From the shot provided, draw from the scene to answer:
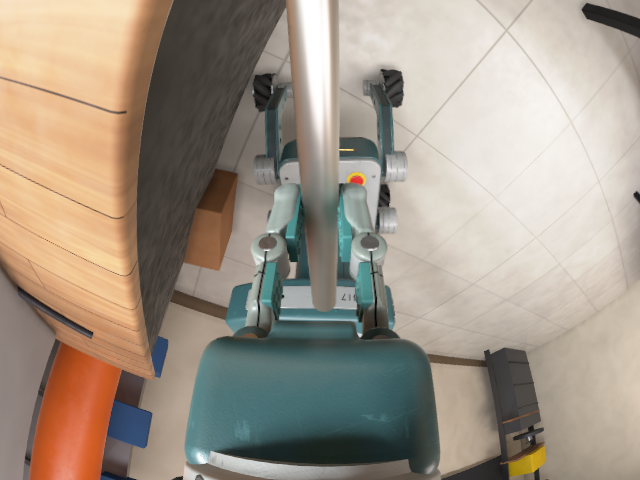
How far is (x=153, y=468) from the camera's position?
1114mm

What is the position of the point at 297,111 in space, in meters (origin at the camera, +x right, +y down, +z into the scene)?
(-0.008, -0.043, 0.085)

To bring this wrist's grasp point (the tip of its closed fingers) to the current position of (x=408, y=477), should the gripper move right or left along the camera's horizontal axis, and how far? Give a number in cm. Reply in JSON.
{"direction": "right", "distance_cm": 1.6}

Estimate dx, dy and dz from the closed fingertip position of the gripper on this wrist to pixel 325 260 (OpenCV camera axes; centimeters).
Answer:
(0.2, 2.2, 1.8)

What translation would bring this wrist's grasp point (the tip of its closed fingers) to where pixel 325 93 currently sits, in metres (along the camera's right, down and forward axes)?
(0.001, -0.034, -0.042)

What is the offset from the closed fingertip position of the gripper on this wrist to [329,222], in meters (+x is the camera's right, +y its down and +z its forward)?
(0.004, 0.005, 0.000)

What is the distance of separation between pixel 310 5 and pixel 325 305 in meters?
0.156

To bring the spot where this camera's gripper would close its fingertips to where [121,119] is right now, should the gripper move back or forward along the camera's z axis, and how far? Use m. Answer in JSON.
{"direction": "forward", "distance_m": 0.019}

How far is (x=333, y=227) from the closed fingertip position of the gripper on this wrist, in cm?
0.9

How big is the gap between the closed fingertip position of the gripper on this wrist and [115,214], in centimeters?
20.3

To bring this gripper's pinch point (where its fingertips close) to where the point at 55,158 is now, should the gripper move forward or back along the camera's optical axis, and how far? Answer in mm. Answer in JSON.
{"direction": "forward", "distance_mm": 30}

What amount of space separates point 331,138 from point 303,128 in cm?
1.0

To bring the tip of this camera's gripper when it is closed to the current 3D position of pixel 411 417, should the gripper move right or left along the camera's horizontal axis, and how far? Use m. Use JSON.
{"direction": "right", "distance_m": 0.018}

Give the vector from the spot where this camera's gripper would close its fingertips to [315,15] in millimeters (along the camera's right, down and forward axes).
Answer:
(-2, -51, -61)

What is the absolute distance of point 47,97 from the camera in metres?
0.110

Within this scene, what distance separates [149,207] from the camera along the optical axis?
37.1 cm

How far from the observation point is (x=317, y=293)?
0.161 metres

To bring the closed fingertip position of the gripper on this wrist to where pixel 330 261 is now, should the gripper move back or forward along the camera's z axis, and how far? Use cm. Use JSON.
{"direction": "forward", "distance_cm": 2.0}

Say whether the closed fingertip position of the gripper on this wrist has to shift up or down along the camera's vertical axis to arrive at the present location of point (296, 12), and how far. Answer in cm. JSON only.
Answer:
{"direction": "up", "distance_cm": 5.3}
